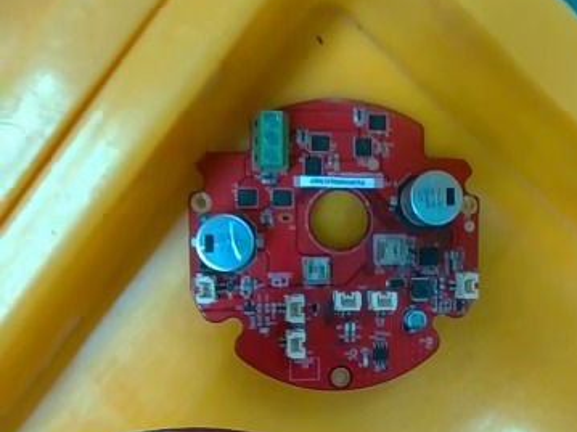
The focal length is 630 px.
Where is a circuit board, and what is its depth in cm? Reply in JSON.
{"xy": [253, 243], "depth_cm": 17.9}
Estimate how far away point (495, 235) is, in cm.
21.7
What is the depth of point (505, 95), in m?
0.161
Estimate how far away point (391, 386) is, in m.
0.223
